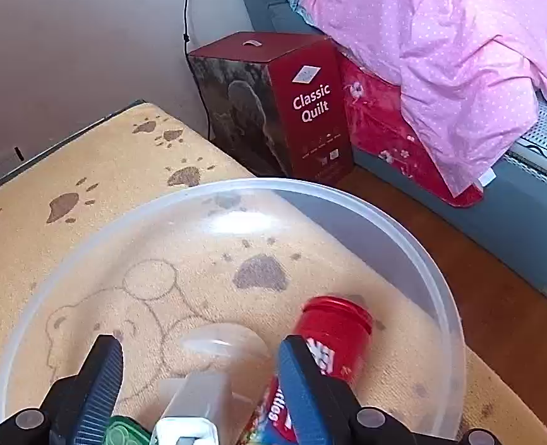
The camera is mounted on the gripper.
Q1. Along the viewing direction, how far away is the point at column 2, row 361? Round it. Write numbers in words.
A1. sixteen centimetres

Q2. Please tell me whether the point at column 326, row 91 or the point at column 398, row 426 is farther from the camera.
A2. the point at column 326, row 91

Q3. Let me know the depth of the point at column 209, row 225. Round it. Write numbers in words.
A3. twenty-six centimetres

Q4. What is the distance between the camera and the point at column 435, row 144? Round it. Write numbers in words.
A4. one hundred centimetres

